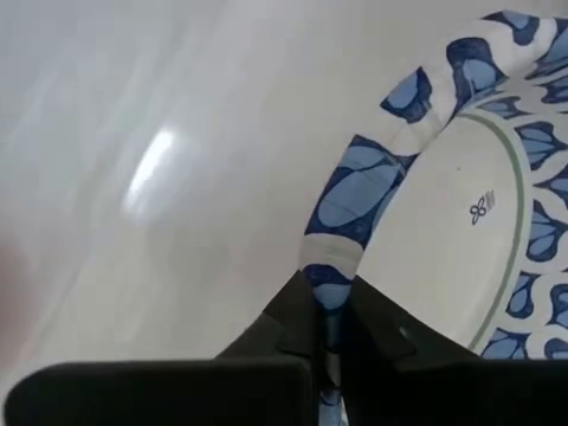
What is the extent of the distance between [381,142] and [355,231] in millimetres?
21

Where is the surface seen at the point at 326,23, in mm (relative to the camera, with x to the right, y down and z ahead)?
(30, -135, 271)

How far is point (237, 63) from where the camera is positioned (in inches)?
10.14

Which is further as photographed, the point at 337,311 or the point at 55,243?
the point at 55,243

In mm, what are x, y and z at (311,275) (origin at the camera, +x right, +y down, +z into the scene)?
(6, 14, 88)

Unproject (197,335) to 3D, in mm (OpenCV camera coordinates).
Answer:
(-57, 81, 253)

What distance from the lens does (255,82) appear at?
0.853ft

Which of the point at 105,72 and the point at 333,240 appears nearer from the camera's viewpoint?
the point at 333,240

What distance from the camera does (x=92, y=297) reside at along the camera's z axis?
241mm

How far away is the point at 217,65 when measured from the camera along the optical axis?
25.5 centimetres

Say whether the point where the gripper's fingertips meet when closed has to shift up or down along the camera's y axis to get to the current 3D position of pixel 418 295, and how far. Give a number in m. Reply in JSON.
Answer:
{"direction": "down", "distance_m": 0.040}

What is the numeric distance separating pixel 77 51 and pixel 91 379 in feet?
0.843

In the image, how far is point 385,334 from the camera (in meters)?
0.066

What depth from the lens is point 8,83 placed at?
9.00 inches

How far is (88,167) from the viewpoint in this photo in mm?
238

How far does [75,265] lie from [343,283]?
0.210 m

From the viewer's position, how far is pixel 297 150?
0.869 ft

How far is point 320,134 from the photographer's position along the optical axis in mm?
268

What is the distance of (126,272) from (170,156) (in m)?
0.080

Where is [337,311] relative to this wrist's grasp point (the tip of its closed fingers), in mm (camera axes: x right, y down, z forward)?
(0, 2, -25)

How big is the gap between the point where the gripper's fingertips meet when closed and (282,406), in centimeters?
7.4

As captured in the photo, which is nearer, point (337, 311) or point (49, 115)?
point (337, 311)

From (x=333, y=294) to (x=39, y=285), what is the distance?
222 millimetres

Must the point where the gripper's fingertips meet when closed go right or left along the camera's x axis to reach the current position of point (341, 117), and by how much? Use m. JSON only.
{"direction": "right", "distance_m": 0.029}

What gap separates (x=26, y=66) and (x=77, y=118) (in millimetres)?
41
